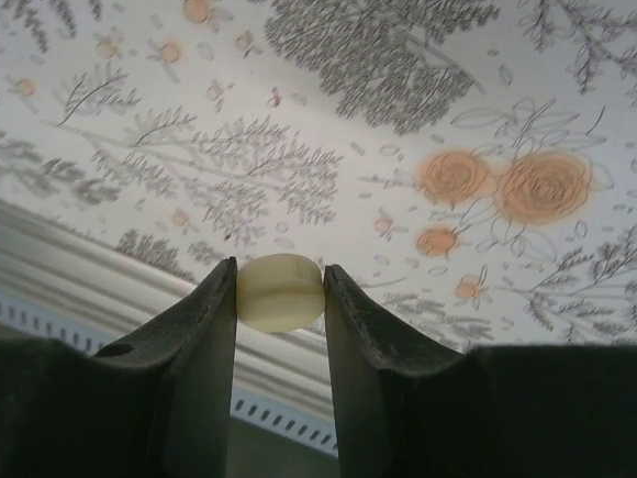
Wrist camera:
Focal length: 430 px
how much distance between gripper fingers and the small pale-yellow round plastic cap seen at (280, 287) The small pale-yellow round plastic cap seen at (280, 287) lies roughly 0.5 inches from the fingertips.
